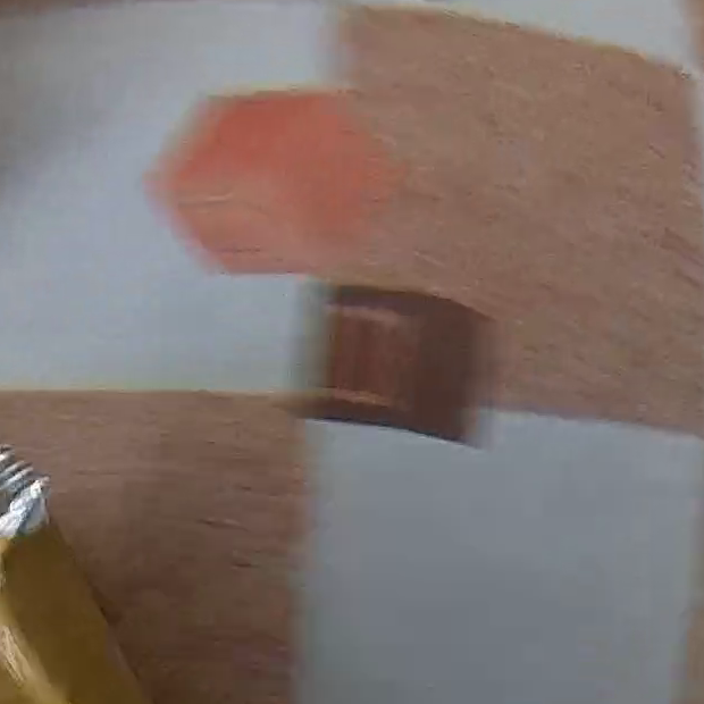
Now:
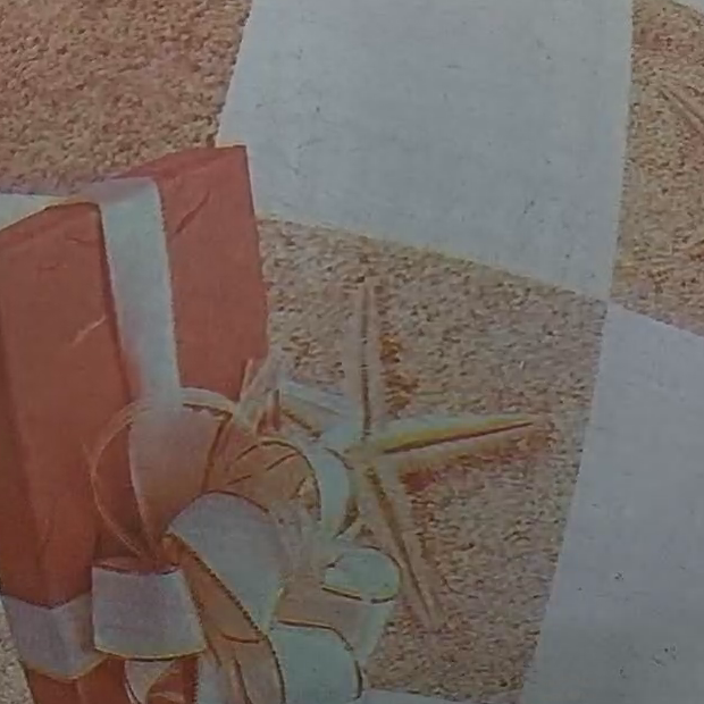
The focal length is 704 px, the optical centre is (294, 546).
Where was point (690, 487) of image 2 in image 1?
out of view
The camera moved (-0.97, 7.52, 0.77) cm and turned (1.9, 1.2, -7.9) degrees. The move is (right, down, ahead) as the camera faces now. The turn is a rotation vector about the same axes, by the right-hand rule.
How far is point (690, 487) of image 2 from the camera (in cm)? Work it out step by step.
In image 1: out of view, so can't triangulate
Depth: about 11.1 cm
